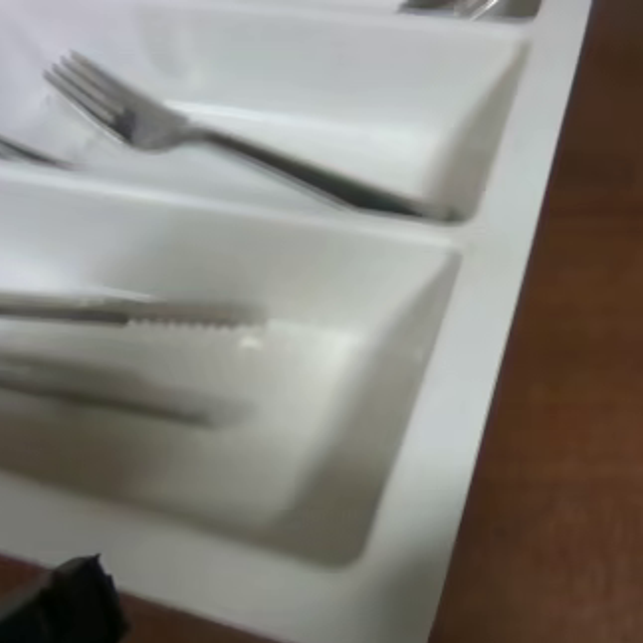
Which direction, left or right, aligns the end effector with the utensil at pixel [154, 128]? -> left
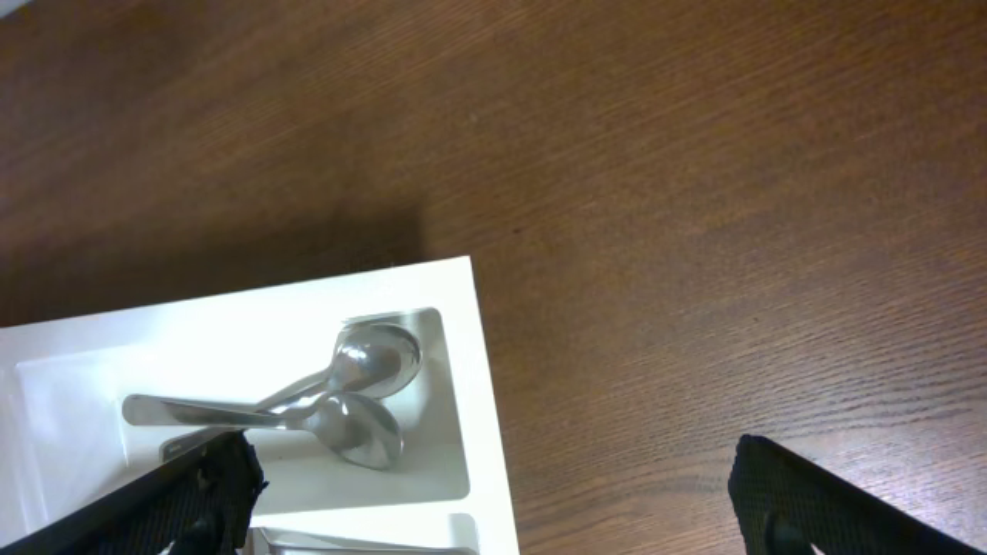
Which direction, left or right, aligns the end effector with the utensil at pixel [375, 364]? -> left
